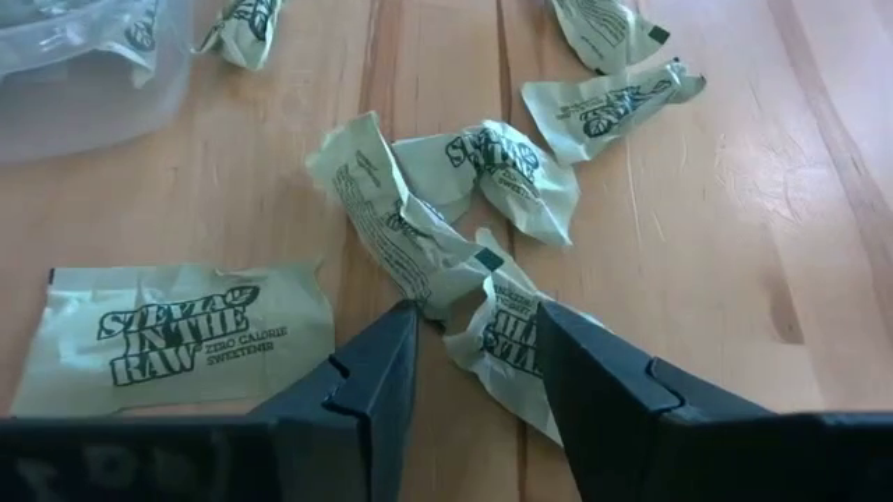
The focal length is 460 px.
If the flat printed packet at [189, 335] were pushed straight away from the crumpled packet at [508, 328], which way would it move from the camera's view, right or left?
1) left
2) right
Answer:
1
To move the view from the crumpled packet at [508, 328] over to the flat printed packet at [189, 335], should the camera pan right or left?
1) right
2) left
Answer:
2
